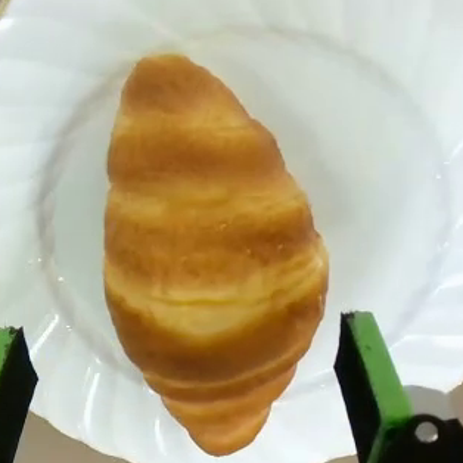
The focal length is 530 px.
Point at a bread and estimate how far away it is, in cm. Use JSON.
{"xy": [211, 254], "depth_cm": 13.7}
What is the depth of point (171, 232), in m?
0.137
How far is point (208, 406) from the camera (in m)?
0.166
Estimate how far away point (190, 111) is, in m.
0.136
